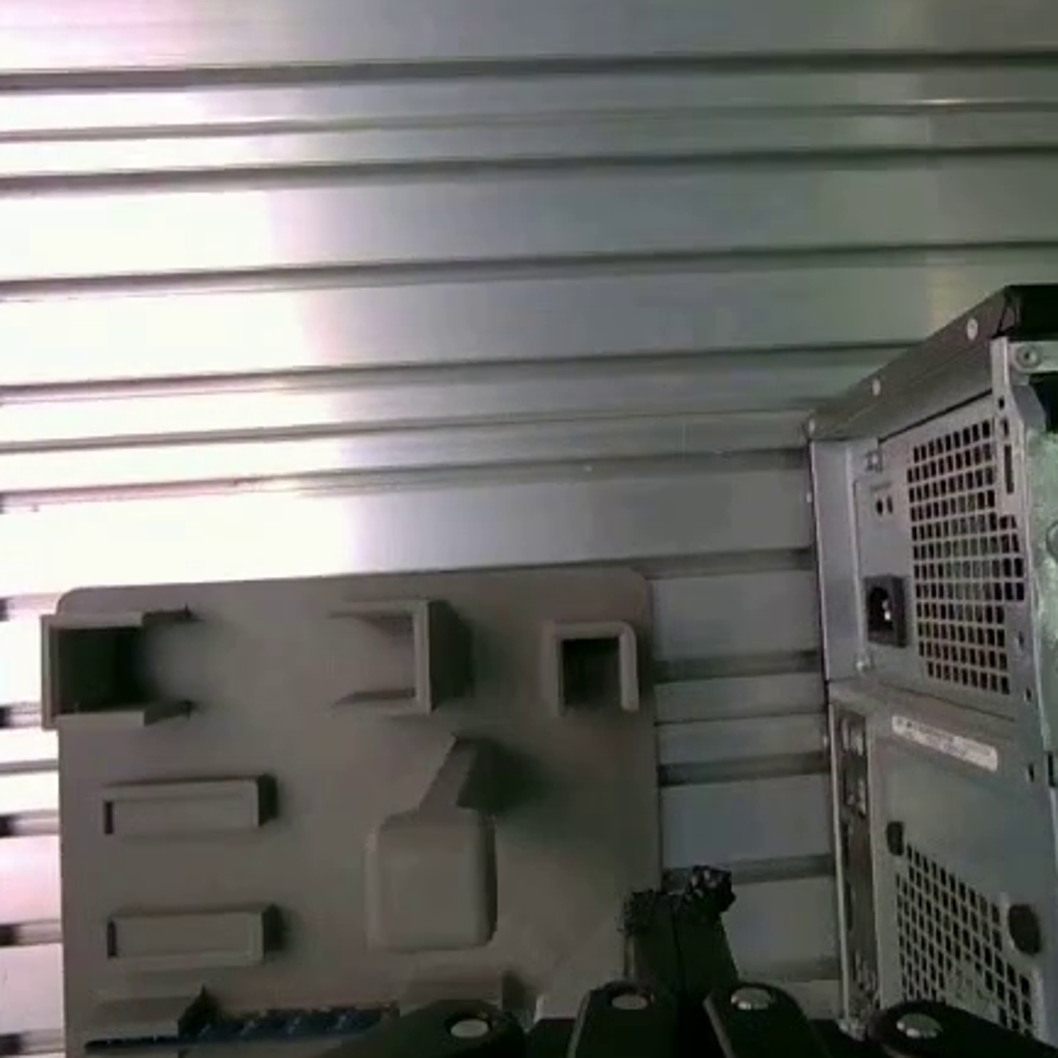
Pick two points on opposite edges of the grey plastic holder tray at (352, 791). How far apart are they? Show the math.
Actual span ≈ 21.6 cm
Edges: (63, 858), (657, 831)
Span in pixels = √((657 - 63)² + (858 - 831)²) = 595 px
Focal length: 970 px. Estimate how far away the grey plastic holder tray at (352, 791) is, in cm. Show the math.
Depth = focal length · actual span / span in pixels = 970 · 21.6 / 595 = 35.2 cm
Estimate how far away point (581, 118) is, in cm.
37.9
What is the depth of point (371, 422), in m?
0.368
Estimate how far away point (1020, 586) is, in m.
0.216
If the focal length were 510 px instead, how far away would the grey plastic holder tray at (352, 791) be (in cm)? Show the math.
Depth = focal length · actual span / span in pixels = 510 · 21.6 / 595 = 18.5 cm
